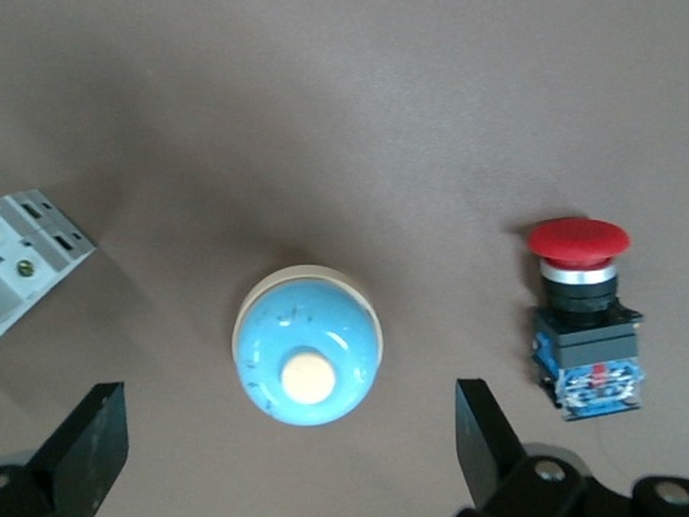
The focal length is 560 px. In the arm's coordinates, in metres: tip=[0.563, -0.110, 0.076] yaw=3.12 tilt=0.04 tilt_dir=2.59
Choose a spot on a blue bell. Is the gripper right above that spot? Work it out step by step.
Blue bell: pixel (307, 343)
Going straight down, the gripper lands at: (293, 326)
Error right in the picture ≈ 0.005 m
Error up in the picture ≈ -0.006 m
Picture right, in the arm's axes = (cos(yaw), sin(yaw)) = (cos(3.12), sin(3.12)) = (-1.000, 0.022)
Picture up, in the arm's axes = (-sin(yaw), cos(yaw)) = (-0.022, -1.000)
Move = error right × picture right + error up × picture up = 0.005 × (-1.000, 0.022) + (-0.006) × (-0.022, -1.000) = (-0.005, 0.006) m
Goal = tip + move = (0.563, -0.110) + (-0.005, 0.006) = (0.558, -0.104) m
Distance to move = √((-0.005)² + 0.006²) = 0.008 m
Lined up (within 0.02 m)? 0.008 < 0.02, so yes
